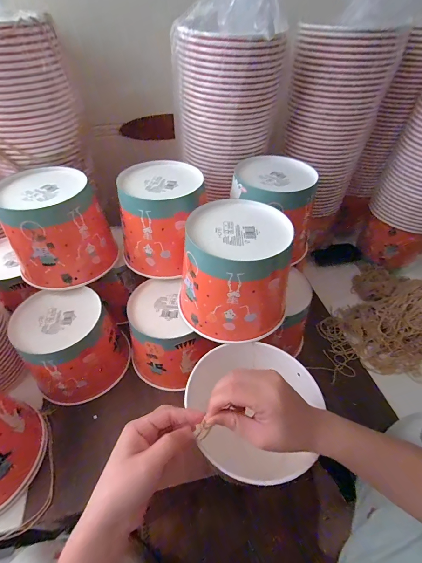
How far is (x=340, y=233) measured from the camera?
2.358 feet

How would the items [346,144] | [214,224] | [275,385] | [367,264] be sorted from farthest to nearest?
[367,264] > [346,144] > [214,224] > [275,385]

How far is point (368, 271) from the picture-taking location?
0.712 meters

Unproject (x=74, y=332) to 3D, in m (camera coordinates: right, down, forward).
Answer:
(-0.199, 0.075, 0.399)

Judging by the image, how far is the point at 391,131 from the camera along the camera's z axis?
0.633m

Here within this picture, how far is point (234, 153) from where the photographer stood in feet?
1.589

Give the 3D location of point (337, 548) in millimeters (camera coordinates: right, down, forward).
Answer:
(192, 404, 408)

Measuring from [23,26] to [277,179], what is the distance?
0.392 m

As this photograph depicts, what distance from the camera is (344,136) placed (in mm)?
538

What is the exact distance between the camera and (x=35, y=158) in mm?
447

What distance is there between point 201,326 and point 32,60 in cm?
42.6

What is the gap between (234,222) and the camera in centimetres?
36.4

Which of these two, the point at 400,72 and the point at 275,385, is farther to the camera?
the point at 400,72

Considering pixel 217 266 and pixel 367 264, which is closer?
pixel 217 266

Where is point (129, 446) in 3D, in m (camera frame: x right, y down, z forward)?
(-0.074, 0.150, 0.246)

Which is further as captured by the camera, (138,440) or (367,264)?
(367,264)

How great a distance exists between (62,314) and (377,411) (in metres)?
0.546

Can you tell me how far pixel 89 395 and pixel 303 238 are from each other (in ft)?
1.474

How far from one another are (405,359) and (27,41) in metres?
0.782

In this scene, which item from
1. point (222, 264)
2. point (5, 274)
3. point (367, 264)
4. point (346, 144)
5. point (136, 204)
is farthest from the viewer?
point (367, 264)

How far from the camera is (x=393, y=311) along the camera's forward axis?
1.799ft

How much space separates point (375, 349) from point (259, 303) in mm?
339

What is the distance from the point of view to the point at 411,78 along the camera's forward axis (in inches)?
21.48
